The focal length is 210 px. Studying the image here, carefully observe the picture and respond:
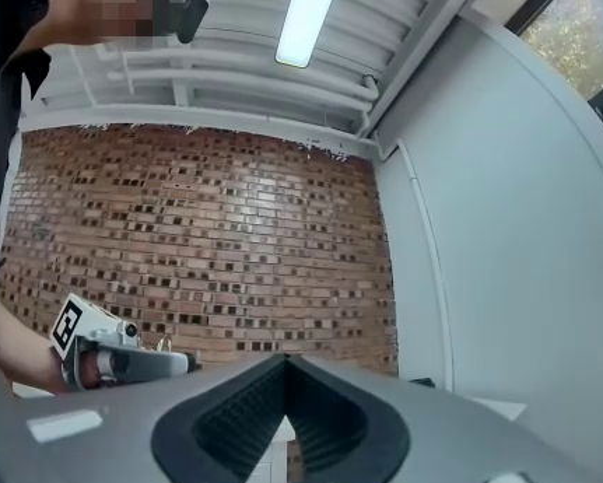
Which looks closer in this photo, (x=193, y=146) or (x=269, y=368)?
(x=269, y=368)

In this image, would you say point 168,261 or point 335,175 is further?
point 335,175

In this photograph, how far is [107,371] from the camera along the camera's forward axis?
13.9 centimetres

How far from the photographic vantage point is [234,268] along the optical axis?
3.637 ft

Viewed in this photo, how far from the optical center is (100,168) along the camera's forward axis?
1.04 metres

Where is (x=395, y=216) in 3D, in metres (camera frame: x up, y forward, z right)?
(0.182, 1.447, 0.667)

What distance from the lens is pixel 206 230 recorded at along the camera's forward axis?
113.6cm

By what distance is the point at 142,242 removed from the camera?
3.262 ft

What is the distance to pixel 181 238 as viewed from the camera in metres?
1.07

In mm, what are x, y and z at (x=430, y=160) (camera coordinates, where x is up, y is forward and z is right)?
(497, 1152, 784)

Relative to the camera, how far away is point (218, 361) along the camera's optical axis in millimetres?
915

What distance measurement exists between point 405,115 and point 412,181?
0.55 metres

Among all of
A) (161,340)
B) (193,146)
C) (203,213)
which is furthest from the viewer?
(193,146)

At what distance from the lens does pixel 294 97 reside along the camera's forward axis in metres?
1.65

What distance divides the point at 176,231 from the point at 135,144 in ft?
2.61

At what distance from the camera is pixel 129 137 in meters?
1.19

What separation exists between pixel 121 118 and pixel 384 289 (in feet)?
7.64

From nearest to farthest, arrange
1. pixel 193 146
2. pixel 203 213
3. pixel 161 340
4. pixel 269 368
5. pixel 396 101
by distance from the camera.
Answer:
1. pixel 269 368
2. pixel 161 340
3. pixel 203 213
4. pixel 193 146
5. pixel 396 101

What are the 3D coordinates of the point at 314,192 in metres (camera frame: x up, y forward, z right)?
(0.341, 1.453, 0.089)

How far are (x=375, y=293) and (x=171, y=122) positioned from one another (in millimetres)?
1908

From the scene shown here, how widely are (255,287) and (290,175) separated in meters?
0.81

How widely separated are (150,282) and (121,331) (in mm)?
942

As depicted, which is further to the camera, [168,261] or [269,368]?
[168,261]
